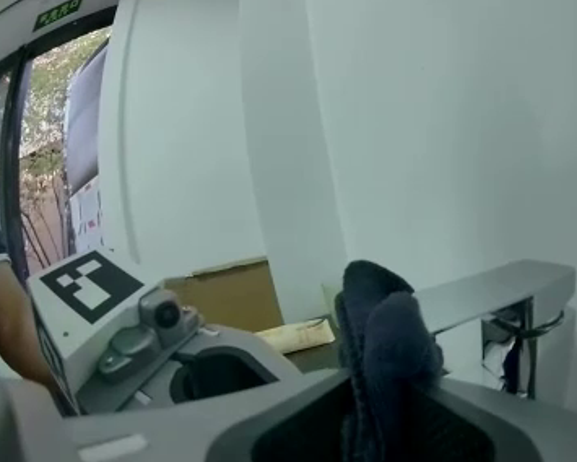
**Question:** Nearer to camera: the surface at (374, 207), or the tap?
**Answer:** This photo doesn't show any tap.

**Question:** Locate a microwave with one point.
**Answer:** I can't tell, because I don't see any microwave.

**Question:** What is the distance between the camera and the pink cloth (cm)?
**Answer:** I don't see a pink cloth.

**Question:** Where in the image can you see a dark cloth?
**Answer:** (384, 316)

